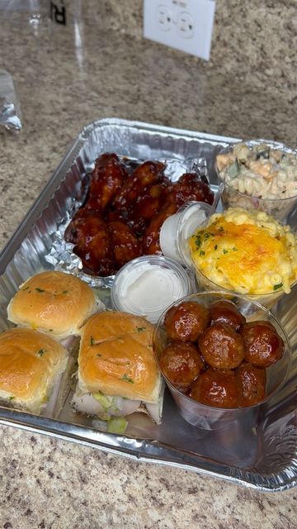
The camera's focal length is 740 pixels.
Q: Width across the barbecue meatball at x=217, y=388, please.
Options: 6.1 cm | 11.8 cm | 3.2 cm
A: 3.2 cm
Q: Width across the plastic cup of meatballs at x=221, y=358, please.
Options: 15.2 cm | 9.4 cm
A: 9.4 cm
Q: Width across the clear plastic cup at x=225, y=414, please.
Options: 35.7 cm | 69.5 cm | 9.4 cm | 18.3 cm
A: 9.4 cm
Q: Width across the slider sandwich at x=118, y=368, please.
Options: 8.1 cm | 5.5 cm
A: 5.5 cm
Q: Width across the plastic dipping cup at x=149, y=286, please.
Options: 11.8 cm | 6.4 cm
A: 6.4 cm
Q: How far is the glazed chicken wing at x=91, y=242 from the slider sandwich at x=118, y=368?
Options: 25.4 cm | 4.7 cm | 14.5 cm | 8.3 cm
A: 14.5 cm
